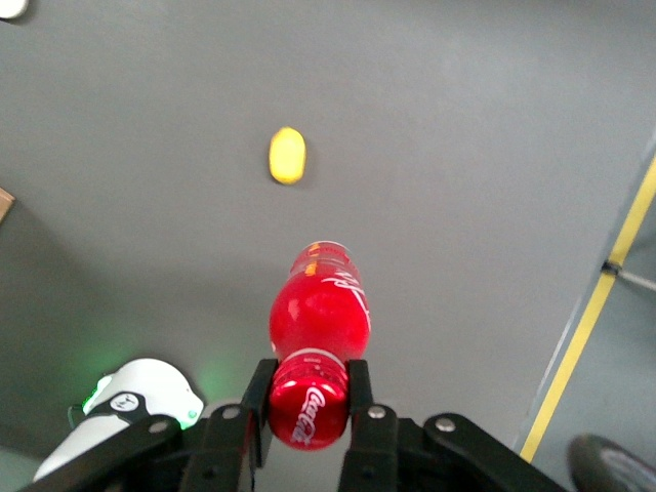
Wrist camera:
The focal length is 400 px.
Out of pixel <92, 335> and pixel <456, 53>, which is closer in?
pixel <456, 53>
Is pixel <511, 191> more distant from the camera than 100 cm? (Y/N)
N
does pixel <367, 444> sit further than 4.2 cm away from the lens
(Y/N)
Y
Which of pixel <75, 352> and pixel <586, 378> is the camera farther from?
pixel <586, 378>
